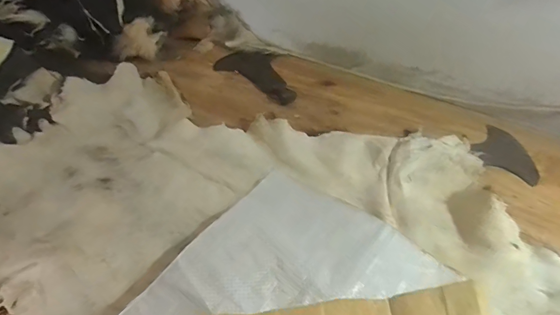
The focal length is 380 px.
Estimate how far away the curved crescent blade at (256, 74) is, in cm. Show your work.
Opposite edges: (219, 59), (295, 99)
Actual size ≈ 14.9 cm
Size in pixels = √((295 - 219)² + (99 - 59)²) = 86 px
Depth = focal length × actual size / size in pixels = 380 × 14.9 / 86 = 65.8 cm
